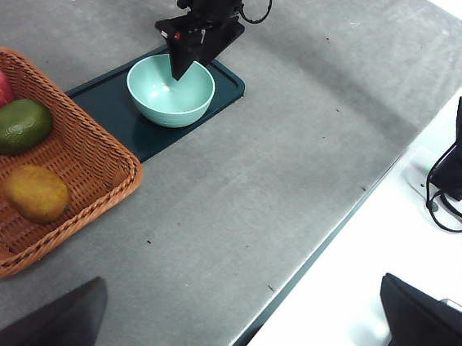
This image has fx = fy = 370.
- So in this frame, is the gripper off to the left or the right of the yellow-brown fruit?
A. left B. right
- B
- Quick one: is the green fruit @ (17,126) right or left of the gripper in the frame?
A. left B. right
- A
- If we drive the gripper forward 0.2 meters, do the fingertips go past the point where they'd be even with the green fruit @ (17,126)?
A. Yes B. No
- B
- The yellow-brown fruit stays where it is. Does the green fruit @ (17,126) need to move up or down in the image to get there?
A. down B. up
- A
